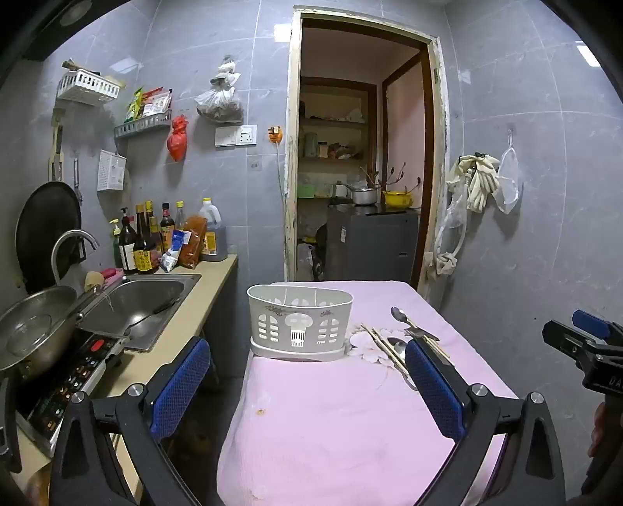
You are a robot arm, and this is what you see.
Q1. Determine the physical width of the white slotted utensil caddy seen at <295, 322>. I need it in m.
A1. 0.176 m.

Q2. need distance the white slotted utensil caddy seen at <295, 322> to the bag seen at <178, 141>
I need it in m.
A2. 0.836 m.

